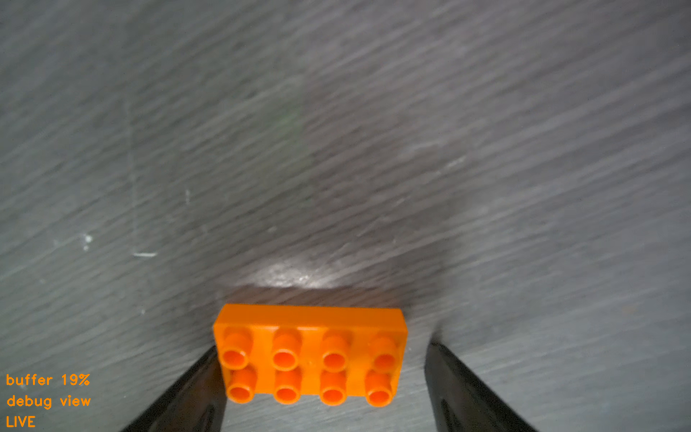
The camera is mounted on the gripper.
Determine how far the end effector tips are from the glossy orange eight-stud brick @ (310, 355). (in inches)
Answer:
0.8 in
